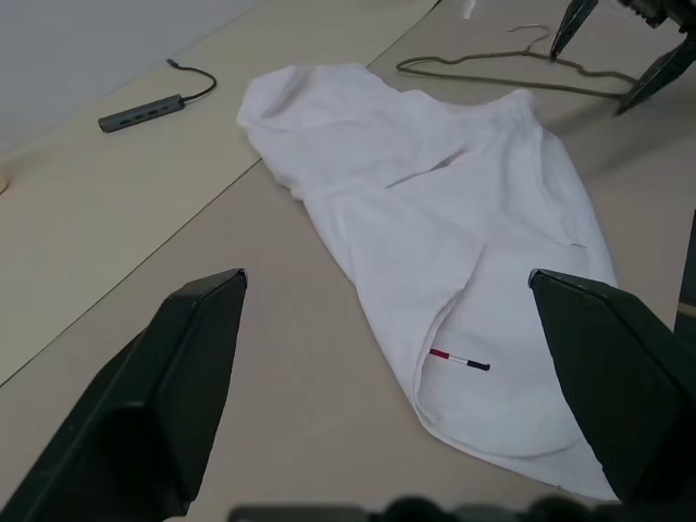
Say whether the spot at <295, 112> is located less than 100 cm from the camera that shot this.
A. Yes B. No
A

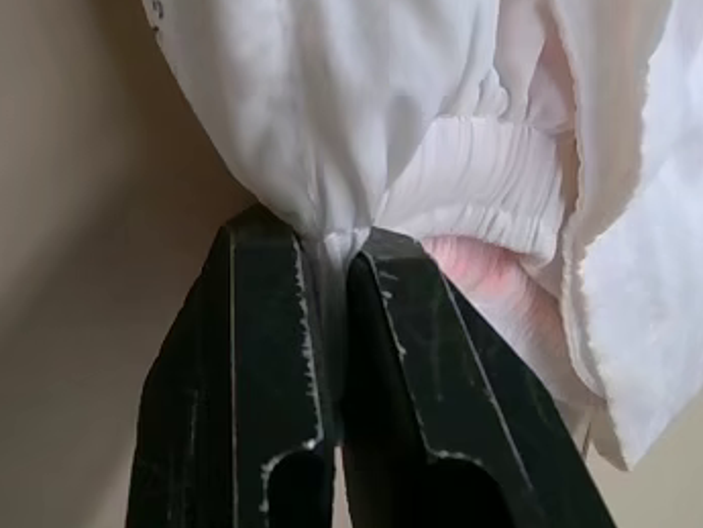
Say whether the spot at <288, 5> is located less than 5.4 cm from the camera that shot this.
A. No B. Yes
A

